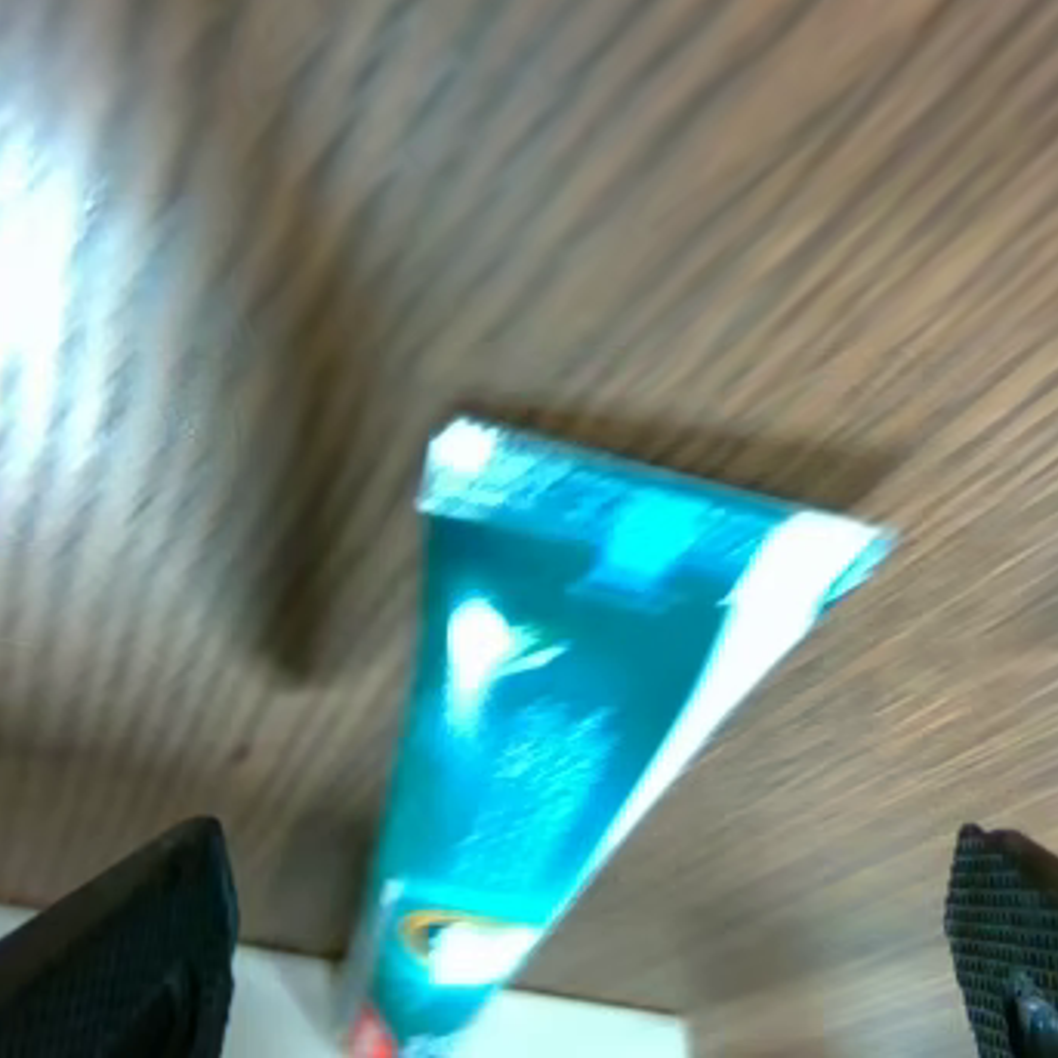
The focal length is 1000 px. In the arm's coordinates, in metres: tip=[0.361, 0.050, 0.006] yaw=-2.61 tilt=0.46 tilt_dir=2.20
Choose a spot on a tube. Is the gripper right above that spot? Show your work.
Tube: at (636, 581)
Going straight down, the gripper lands at: (613, 844)
Gap right in the image ≈ 0.002 m
Gap up in the image ≈ 0.033 m
Image right, in the arm's axes = (cos(yaw), sin(yaw)) = (cos(-2.61), sin(-2.61)) = (-0.862, -0.507)
Image up, in the arm's axes = (-sin(yaw), cos(yaw)) = (0.507, -0.862)
Move = gap right · image right + gap up · image up = 0.002 · (-0.862, -0.507) + 0.033 · (0.507, -0.862) = (0.015, -0.029) m
New position = tip + move = (0.361, 0.050) + (0.015, -0.029) = (0.376, 0.021) m
Distance to move = √(0.015² + (-0.029)²) = 0.033 m
Lined up (within 0.02 m)? 0.033 ≥ 0.02, so no
